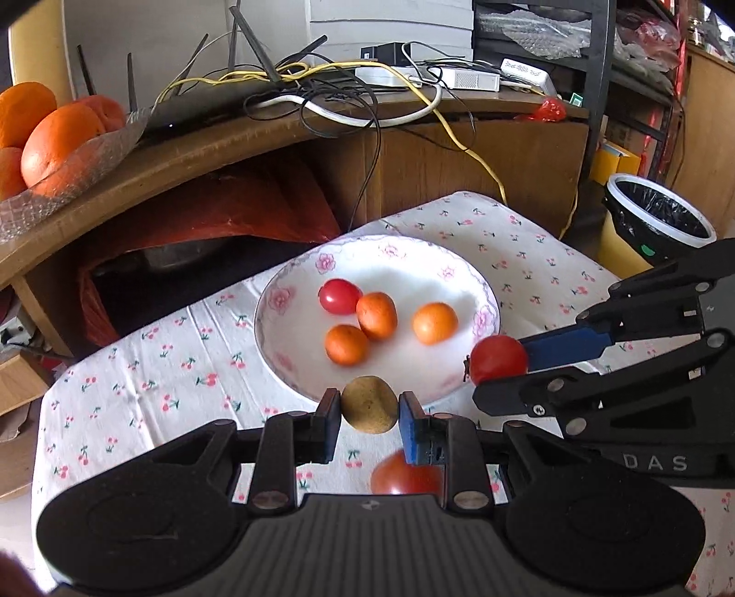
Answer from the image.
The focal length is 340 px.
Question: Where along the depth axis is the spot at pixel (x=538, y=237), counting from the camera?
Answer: 36.2 cm.

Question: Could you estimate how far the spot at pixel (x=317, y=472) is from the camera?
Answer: It's roughly 19.8 cm from the lens.

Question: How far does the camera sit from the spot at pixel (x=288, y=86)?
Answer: 35.5 cm or so.

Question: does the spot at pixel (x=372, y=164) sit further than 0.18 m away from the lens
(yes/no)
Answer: yes

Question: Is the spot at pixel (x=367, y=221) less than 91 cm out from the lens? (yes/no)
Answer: yes

